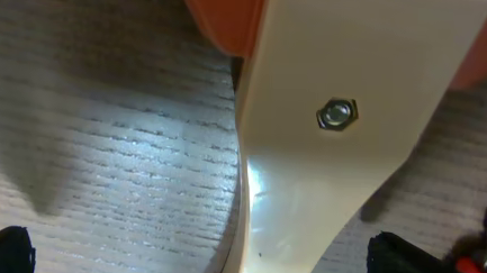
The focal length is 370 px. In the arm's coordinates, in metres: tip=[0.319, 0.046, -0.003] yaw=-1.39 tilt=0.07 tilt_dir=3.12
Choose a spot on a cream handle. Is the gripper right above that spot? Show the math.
Cream handle: at (333, 166)
Going straight down, the gripper lands at: (199, 226)
Gap right in the image ≈ 0.026 m
Gap up in the image ≈ 0.035 m
Image right, in the arm's axes = (cos(yaw), sin(yaw)) = (cos(-1.39), sin(-1.39)) = (0.180, -0.984)
Image up, in the arm's axes = (-sin(yaw), cos(yaw)) = (0.984, 0.180)
Move = gap right * image right + gap up * image up = 0.026 * (0.180, -0.984) + 0.035 * (0.984, 0.180) = (0.039, -0.019) m
New position = tip + move = (0.319, 0.046) + (0.039, -0.019) = (0.358, 0.027) m
Distance to move = sqrt(0.039^2 + (-0.019)^2) = 0.043 m
Lined up (within 0.02 m)? 0.043 >= 0.02, so no
